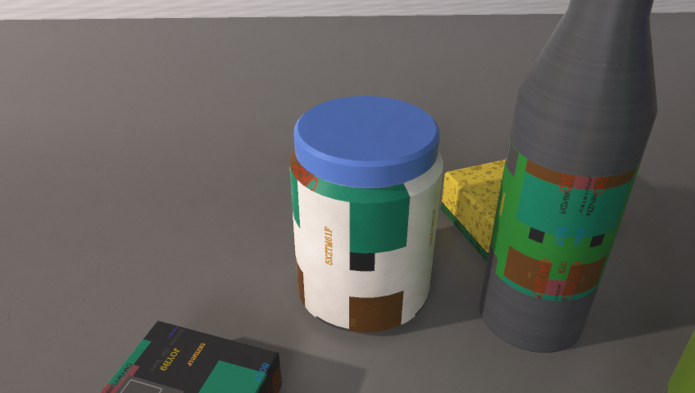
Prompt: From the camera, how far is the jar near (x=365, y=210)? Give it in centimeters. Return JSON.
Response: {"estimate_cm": 27.4}

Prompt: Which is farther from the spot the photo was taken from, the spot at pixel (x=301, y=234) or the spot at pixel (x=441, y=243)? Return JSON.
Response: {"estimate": "spot at pixel (x=441, y=243)"}

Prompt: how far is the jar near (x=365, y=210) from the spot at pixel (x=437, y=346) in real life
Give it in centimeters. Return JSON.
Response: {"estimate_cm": 9.9}

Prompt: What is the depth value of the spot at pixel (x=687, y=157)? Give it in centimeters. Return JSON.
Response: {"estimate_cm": 48.9}

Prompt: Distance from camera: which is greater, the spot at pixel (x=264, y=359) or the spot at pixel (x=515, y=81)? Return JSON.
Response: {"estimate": "spot at pixel (x=515, y=81)"}

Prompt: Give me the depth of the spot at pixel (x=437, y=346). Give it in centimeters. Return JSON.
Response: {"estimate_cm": 32.1}

